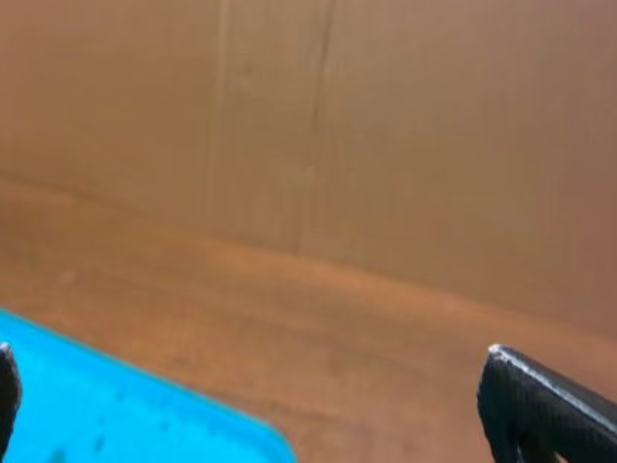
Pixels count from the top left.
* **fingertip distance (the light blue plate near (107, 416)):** 14.5 inches
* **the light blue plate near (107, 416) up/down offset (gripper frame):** down 10.7 inches
